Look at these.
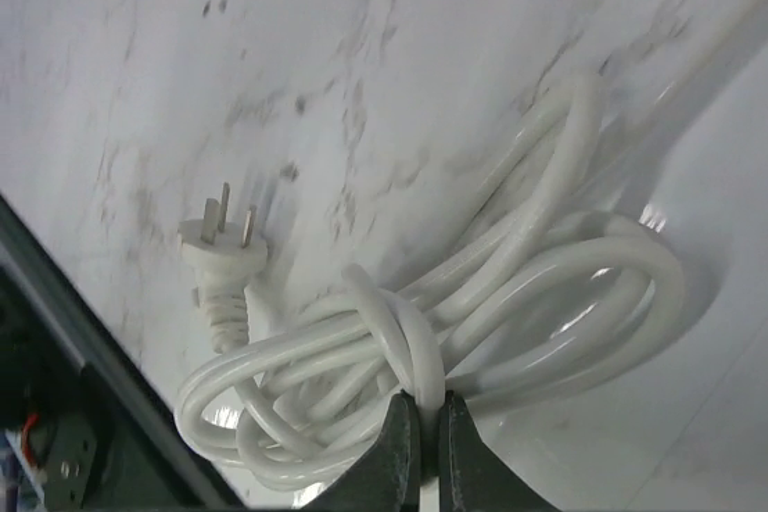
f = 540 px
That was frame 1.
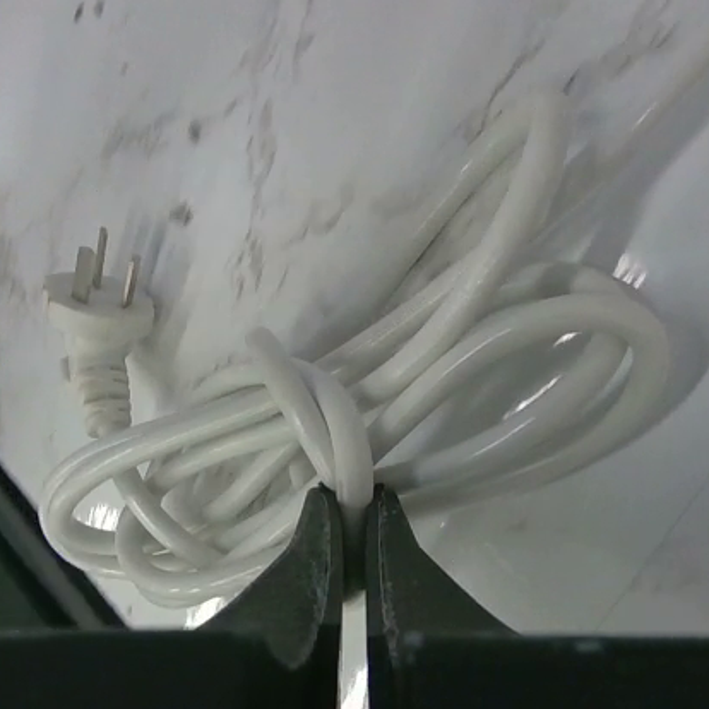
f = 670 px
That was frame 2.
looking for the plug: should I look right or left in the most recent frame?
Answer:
Left
